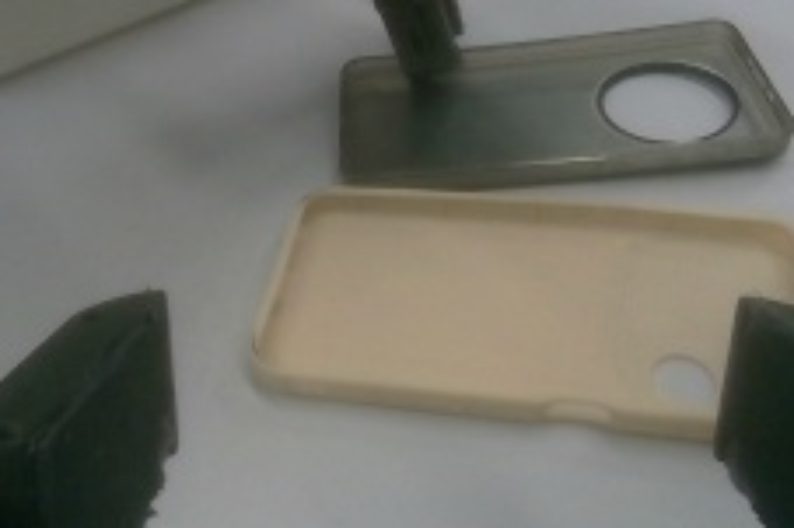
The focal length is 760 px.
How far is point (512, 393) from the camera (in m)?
0.220
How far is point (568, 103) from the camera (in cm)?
30.6
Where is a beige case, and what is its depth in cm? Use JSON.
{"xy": [529, 298], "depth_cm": 24.2}
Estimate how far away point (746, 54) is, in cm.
31.2
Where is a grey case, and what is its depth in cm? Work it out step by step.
Position in the image: (547, 99)
Edge pixels: (339, 132), (771, 87)
Apparent size = sqrt((771 - 339)**2 + (132 - 87)**2) = 434 px
Physical size ~ 17.1 cm
Distance = focal length * physical size / apparent size = 760 * 17.1 / 434 = 29.9 cm
